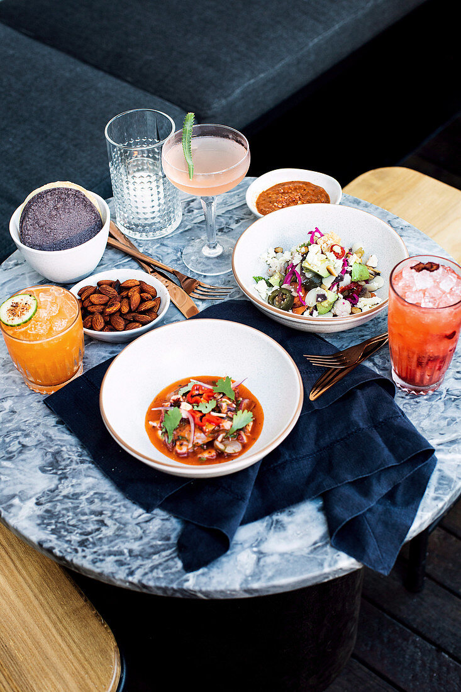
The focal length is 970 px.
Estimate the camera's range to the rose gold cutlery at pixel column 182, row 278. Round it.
107 cm
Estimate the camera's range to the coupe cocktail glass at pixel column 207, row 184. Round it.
103 cm
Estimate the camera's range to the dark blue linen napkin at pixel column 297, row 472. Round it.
87 cm
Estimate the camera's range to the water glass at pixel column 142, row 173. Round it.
112 cm
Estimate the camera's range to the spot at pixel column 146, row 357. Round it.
94 cm
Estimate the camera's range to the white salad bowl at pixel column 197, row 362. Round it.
96 cm
